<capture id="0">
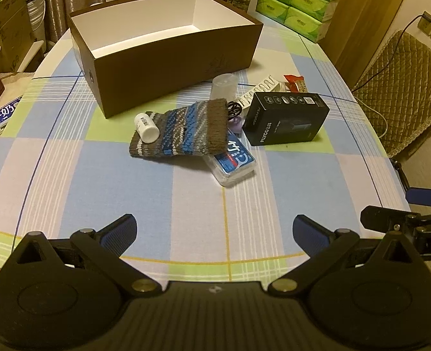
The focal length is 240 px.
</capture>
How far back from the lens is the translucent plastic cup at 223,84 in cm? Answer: 35 cm
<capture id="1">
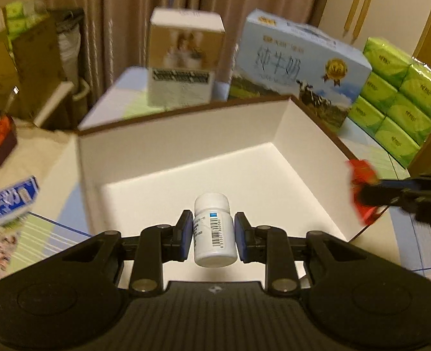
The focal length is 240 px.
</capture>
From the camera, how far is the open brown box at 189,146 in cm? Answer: 36 cm
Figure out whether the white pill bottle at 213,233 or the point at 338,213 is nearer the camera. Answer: The white pill bottle at 213,233
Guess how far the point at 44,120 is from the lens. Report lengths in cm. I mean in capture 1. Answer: 85 cm
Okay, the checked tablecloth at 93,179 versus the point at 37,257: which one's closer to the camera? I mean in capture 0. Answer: The point at 37,257
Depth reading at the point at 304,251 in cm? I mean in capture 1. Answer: 9 cm
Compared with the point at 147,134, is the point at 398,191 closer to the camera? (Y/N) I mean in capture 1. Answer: Y
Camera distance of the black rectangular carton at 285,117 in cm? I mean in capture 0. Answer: 34 cm
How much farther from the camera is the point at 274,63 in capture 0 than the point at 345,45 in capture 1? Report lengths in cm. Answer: 12 cm
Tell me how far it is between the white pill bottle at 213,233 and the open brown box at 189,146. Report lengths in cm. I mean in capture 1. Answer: 25 cm
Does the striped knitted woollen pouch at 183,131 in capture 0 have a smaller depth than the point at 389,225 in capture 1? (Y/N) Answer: Y
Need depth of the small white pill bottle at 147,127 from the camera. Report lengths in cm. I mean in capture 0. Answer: 31 cm
